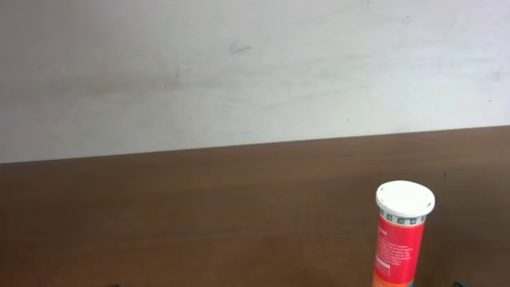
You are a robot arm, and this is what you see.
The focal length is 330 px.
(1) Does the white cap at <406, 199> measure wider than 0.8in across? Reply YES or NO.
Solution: YES
